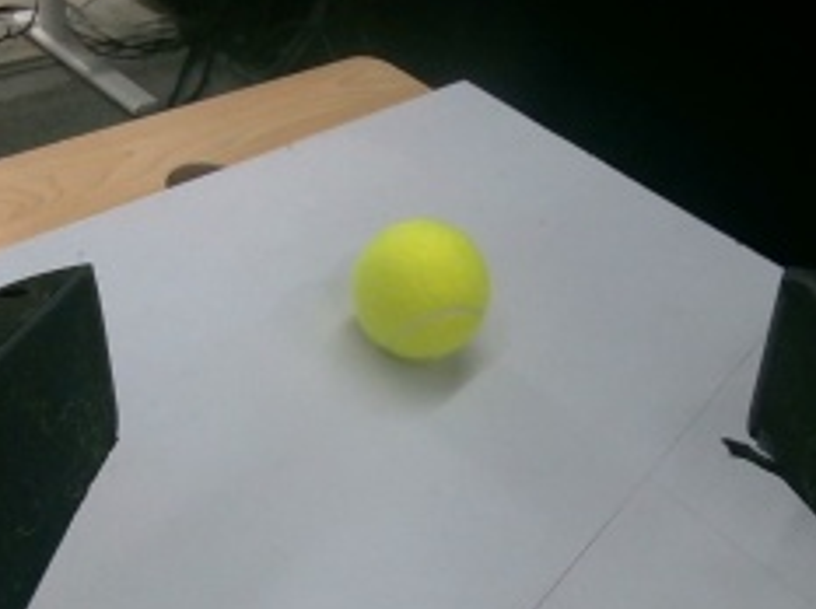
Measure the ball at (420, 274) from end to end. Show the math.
True span: about 6.7 cm
Edge pixels: (420, 218), (420, 362)
Span in pixels = 362 - 218 = 144 px
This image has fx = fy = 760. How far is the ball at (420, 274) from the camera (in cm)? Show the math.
Depth = focal length * true span / span in pixels = 760 * 6.7 / 144 = 35.4 cm
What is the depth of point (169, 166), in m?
0.495
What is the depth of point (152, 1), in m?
2.148
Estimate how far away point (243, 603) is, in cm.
27.6
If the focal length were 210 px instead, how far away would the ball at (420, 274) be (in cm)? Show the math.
Depth = focal length * true span / span in pixels = 210 * 6.7 / 144 = 9.8 cm
